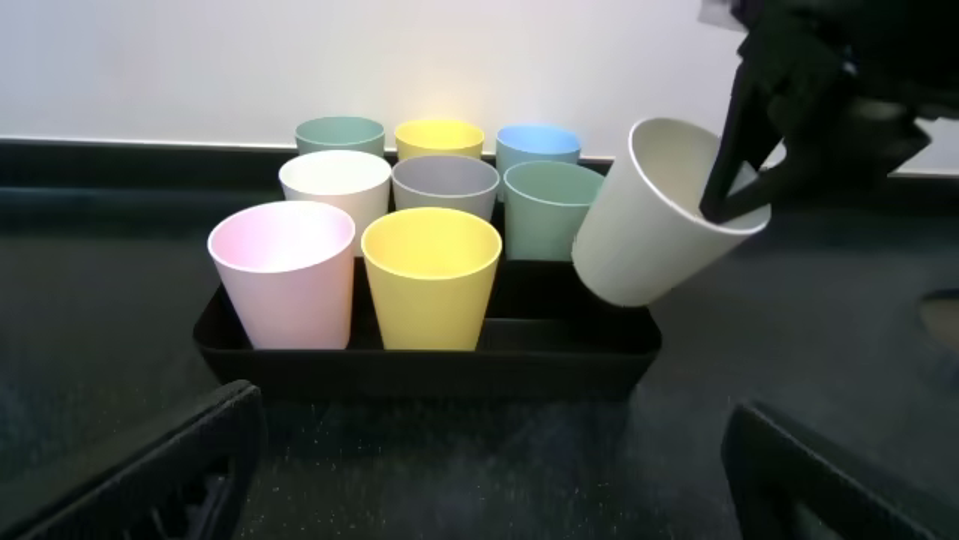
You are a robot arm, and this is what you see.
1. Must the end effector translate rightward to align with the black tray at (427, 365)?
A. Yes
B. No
B
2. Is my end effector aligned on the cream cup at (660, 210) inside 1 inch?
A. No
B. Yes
A
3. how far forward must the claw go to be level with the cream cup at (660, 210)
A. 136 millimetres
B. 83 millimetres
A
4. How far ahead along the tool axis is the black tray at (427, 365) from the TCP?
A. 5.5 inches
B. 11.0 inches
A
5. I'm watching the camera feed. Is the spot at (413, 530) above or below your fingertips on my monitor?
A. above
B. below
B
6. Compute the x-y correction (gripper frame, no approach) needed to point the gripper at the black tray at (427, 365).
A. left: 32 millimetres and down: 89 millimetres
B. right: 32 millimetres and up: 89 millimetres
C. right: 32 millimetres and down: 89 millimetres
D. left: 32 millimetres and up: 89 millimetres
A
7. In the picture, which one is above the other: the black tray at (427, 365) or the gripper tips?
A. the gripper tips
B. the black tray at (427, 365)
B
